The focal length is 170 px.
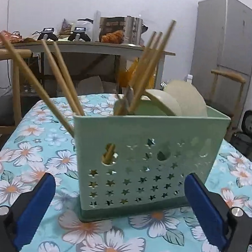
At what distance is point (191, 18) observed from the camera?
1.914 metres

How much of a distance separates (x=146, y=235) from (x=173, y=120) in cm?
13.9

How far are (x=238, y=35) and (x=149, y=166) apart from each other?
2.123m

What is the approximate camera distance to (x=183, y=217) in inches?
8.22

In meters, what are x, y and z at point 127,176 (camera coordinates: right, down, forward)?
(0.002, 0.055, 0.182)

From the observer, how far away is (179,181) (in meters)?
0.209

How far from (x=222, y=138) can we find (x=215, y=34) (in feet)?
6.542

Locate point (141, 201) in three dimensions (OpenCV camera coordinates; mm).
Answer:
(21, 96, 206)

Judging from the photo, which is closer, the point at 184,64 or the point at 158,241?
the point at 158,241

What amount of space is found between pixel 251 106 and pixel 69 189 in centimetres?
245.5

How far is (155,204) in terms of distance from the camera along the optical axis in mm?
215

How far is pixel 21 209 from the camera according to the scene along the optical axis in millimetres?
68

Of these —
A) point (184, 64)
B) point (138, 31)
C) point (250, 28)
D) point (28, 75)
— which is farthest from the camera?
point (184, 64)

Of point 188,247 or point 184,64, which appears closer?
point 188,247

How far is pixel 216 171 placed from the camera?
315 millimetres

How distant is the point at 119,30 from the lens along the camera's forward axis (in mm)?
948

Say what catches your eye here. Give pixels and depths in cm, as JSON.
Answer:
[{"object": "flowered tablecloth", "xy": [106, 249], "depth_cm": 15.5}, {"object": "cluttered side table", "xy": [89, 47], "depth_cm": 77.6}, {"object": "pale green perforated utensil holder", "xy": [149, 162], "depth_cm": 18.1}, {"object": "grey fridge", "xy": [224, 38], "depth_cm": 148.8}]

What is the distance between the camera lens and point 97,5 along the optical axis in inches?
67.66
